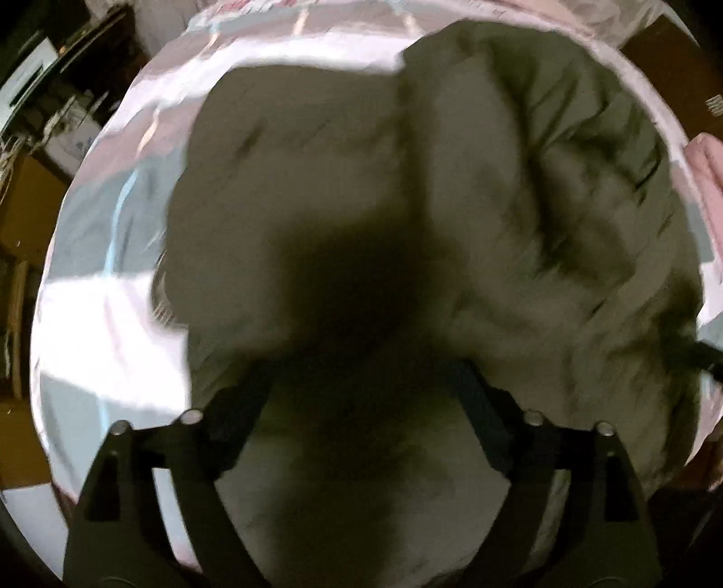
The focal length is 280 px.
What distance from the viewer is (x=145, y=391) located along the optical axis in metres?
0.17

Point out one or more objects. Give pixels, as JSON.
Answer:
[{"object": "bed", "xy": [108, 326]}]

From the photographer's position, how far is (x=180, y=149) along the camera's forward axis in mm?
231

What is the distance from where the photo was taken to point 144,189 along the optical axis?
21.8 centimetres

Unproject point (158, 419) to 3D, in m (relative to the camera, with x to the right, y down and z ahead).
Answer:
(-0.181, 0.112, 0.171)

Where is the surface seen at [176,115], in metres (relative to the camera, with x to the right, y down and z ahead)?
(-0.256, -0.237, 0.247)

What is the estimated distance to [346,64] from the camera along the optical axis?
264mm

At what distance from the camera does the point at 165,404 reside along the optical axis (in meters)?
0.17

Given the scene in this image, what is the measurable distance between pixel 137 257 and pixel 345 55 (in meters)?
0.35

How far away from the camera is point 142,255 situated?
203 mm

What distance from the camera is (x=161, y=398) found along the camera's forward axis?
175mm

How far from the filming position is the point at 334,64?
0.26 metres
